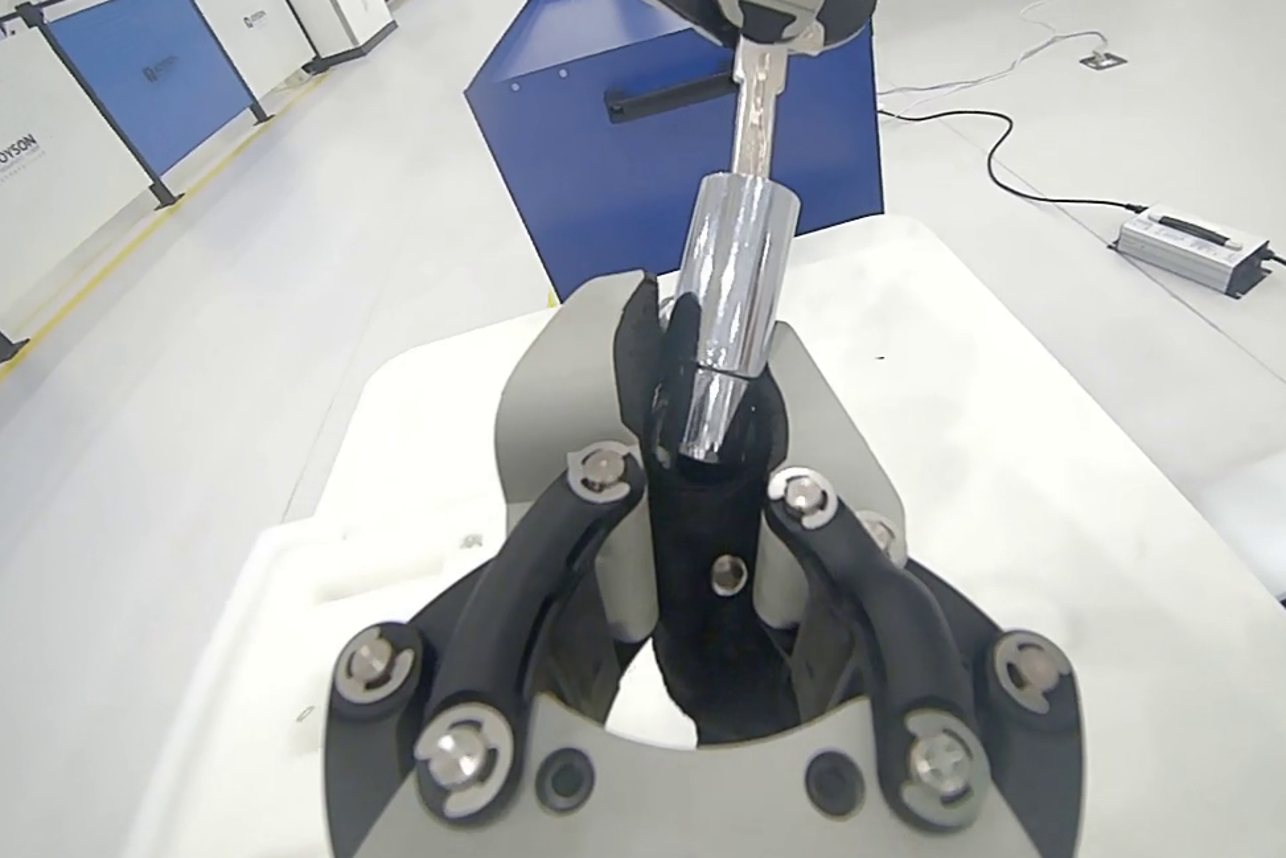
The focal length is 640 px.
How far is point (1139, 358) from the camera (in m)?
1.203
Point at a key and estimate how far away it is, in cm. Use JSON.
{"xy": [756, 113], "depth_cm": 12.3}
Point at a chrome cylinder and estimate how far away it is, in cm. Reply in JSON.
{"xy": [731, 302], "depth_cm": 10.7}
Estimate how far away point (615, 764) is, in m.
0.061
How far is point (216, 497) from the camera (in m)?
1.493
